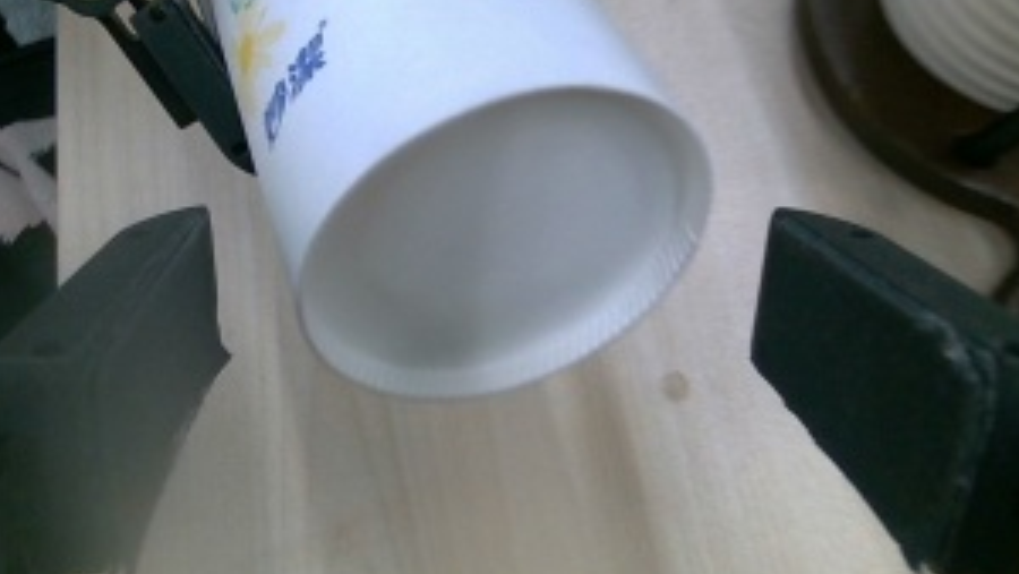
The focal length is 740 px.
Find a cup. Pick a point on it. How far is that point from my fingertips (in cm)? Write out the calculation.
Where the fingertips would meet: pixel (478, 246), depth ≈ 11.2 cm
Cup: pixel (484, 171), depth ≈ 8.7 cm
Ahead = object depth - fingertip depth = 8.7 - 11.2 = -2.5 cm
Right of the fingertips ≈ -0.1 cm
Down from the fingertips ≈ -1.0 cm
Straight-line distance = √(ahead² + right² + down²) = √((-2.5)² + (-0.1)² + (-1.0)²) = 2.7 cm
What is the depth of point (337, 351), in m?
0.093
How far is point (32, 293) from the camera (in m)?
0.300
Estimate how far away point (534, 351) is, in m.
0.104
